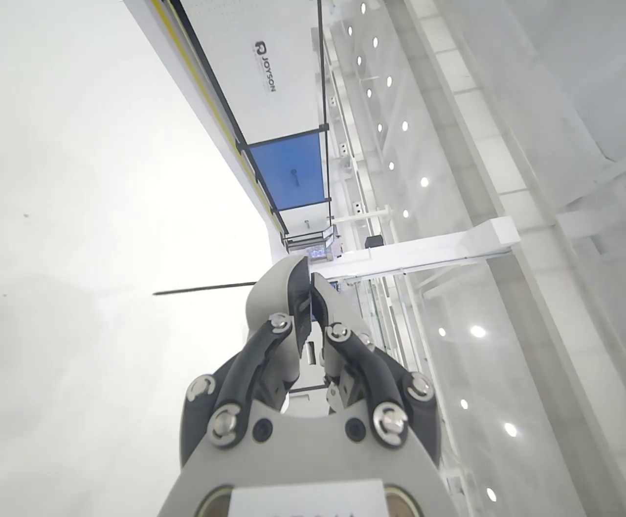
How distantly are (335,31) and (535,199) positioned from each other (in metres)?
5.679

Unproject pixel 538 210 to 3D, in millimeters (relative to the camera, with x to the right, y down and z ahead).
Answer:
(2904, -658, 2745)

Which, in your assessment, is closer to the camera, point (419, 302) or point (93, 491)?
point (93, 491)

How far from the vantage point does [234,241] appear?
46.0 centimetres

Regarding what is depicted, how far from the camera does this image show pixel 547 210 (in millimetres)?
2661

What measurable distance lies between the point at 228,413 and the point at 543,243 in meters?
3.790

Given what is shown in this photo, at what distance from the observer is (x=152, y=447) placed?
7.68 inches

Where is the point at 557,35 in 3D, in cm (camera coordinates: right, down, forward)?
(269.6, -245.3, 235.3)

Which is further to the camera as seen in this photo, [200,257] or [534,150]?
[534,150]

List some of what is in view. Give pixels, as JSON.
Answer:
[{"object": "zip tie", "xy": [204, 288]}]

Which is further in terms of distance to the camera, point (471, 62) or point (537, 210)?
point (471, 62)

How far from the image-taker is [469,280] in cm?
330.9

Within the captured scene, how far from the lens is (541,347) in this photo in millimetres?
2537

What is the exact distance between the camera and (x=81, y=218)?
158mm

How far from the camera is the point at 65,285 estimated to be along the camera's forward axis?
143mm

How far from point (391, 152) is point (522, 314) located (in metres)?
3.627

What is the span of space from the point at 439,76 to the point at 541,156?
193.1 centimetres

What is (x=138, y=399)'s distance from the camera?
18.9 cm
